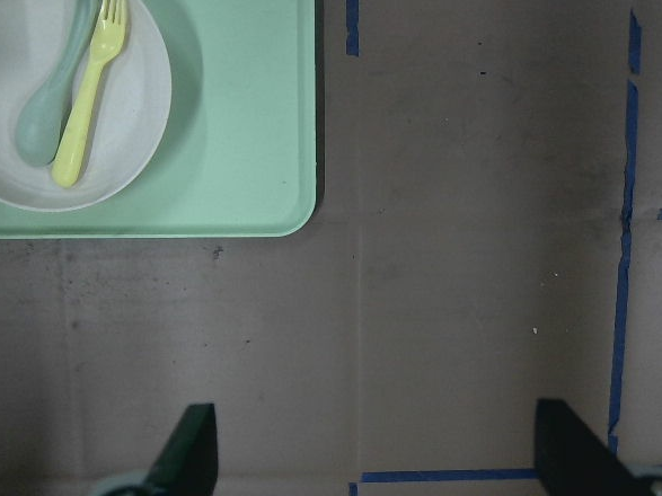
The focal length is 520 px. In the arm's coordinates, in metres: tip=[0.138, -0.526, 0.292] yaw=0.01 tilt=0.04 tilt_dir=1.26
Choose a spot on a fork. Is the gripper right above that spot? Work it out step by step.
Fork: at (109, 33)
Going straight down, the gripper lands at: (345, 275)
Gap right in the picture: about -0.182 m
Gap up in the picture: about 0.200 m
Picture right, in the arm's axes = (cos(yaw), sin(yaw)) = (cos(0.01), sin(0.01)) = (1.000, 0.010)
Picture up, in the arm's axes = (-sin(yaw), cos(yaw)) = (-0.010, 1.000)
Move = gap right * picture right + gap up * picture up = -0.182 * (1.000, 0.010) + 0.200 * (-0.010, 1.000) = (-0.184, 0.198) m
New position = tip + move = (0.138, -0.526) + (-0.184, 0.198) = (-0.046, -0.328) m
Length of the move = sqrt((-0.184)^2 + 0.198^2) = 0.270 m
Lined up (within 0.02 m)? 0.270 >= 0.02, so no
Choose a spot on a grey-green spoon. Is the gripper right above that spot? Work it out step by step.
Grey-green spoon: at (40, 129)
Going straight down, the gripper lands at: (345, 275)
Gap right in the picture: about -0.246 m
Gap up in the picture: about 0.127 m
Picture right, in the arm's axes = (cos(yaw), sin(yaw)) = (cos(0.01), sin(0.01)) = (1.000, 0.010)
Picture up, in the arm's axes = (-sin(yaw), cos(yaw)) = (-0.010, 1.000)
Move = gap right * picture right + gap up * picture up = -0.246 * (1.000, 0.010) + 0.127 * (-0.010, 1.000) = (-0.247, 0.125) m
New position = tip + move = (0.138, -0.526) + (-0.247, 0.125) = (-0.109, -0.401) m
Length of the move = sqrt((-0.247)^2 + 0.125^2) = 0.277 m
Lined up (within 0.02 m)? 0.277 >= 0.02, so no
